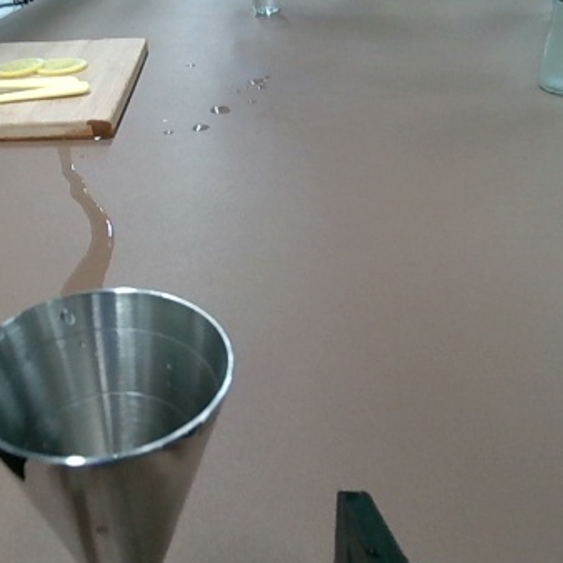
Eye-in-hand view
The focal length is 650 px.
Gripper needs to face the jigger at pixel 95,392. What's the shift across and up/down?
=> Move 1.0 cm left and 3.5 cm up to align with the jigger at pixel 95,392.
